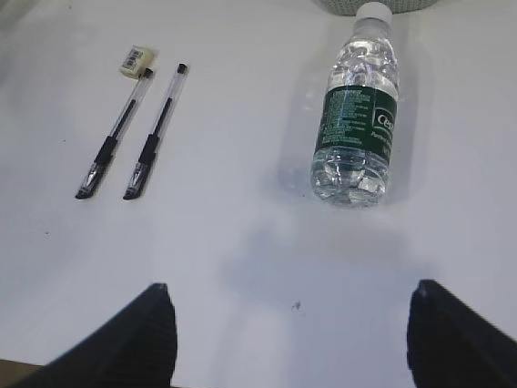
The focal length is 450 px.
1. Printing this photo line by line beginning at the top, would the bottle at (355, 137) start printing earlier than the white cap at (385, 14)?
no
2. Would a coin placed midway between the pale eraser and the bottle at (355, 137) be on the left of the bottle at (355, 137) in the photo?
yes
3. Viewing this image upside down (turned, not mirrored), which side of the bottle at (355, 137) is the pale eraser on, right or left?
right
